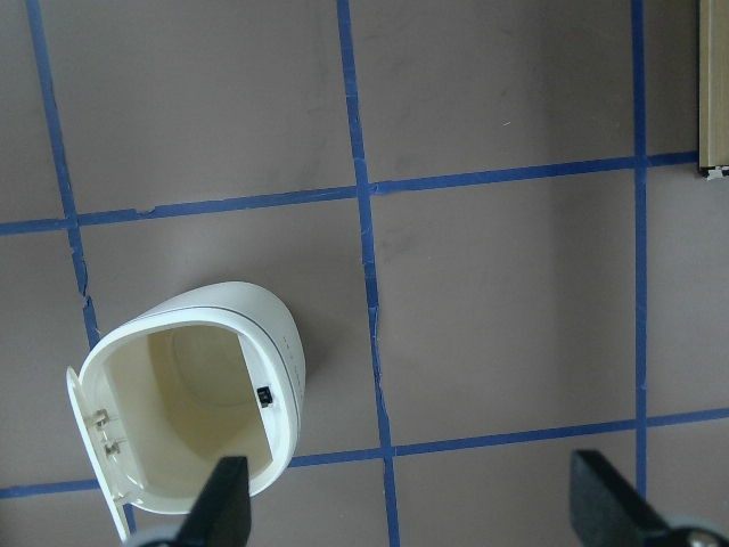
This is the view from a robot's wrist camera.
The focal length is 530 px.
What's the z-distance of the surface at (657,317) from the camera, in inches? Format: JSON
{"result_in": 18.5}
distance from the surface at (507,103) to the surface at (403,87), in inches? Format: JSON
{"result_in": 3.4}
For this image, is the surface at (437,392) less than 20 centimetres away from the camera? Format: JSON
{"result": false}
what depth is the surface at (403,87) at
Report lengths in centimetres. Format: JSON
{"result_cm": 42.7}
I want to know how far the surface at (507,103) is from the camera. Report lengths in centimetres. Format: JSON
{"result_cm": 43.3}
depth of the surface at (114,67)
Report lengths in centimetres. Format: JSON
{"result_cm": 41.4}
